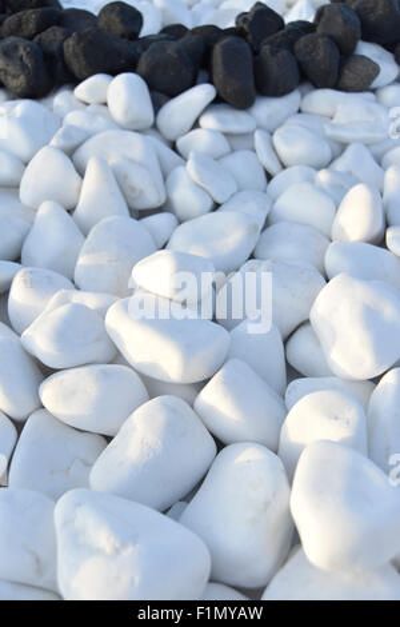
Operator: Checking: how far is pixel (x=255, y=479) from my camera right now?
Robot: around 45.2 centimeters
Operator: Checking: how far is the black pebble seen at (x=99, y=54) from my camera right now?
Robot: around 70.0 centimeters
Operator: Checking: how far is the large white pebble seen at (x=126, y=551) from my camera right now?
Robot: around 42.0 centimeters
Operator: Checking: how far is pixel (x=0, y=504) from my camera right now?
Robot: around 45.1 centimeters
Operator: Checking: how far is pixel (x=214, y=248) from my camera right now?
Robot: around 58.2 centimeters
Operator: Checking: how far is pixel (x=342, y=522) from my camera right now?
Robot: around 41.8 centimeters
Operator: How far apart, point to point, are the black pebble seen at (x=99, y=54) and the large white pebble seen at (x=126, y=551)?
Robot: around 39.5 centimeters
